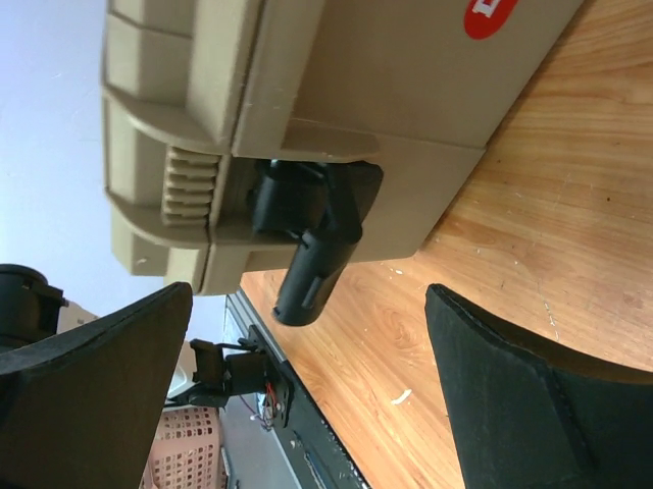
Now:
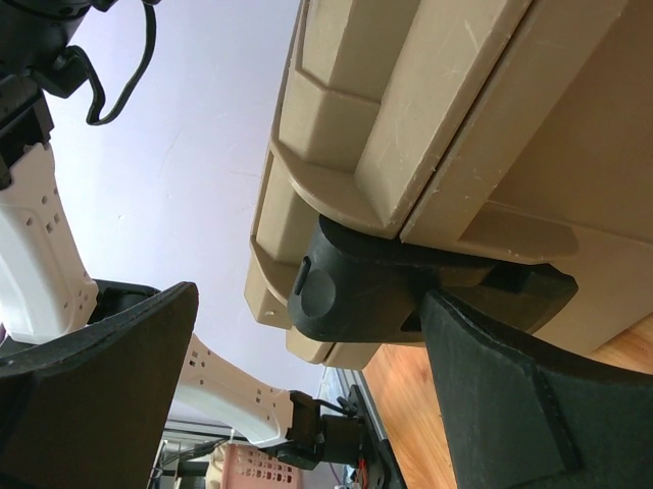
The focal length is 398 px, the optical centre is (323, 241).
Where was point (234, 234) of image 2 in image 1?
[98, 207]
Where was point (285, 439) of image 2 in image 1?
[192, 382]
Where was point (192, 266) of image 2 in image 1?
[57, 248]
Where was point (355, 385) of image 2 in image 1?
[252, 325]
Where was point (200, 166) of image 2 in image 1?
[40, 138]
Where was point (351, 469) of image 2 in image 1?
[261, 396]
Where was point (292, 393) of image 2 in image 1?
[192, 342]
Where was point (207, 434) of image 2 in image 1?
hidden
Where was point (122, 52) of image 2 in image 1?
out of view
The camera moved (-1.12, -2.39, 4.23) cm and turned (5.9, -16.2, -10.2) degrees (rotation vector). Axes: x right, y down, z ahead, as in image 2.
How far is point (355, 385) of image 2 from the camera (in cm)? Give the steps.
Match in image 1: (252, 325)
Lens distortion: small
Corrected for the turn = (252, 325) rotated by (-5.9, 16.2, 10.2) degrees = (347, 363)
Shift in y = 363 - 385 = -22 px
Pixels from centre = 363 - 241 = 122 px
Depth = (focal length * move down - pixels from centre * move ahead) / shift = (398 * (-2.39) - 122 * 4.23) / (-22) = (-951.22 - 516.06) / (-22) = -1467.28 / (-22) = 66.7 cm
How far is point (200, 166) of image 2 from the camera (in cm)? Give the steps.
Match in image 1: (40, 138)
Lens distortion: small
Corrected for the turn = (40, 138) rotated by (-5.9, 16.2, 10.2) degrees = (203, 159)
Shift in y = 159 - 166 = -7 px, too small to triangulate
Estimated depth ≈ 75.7 cm
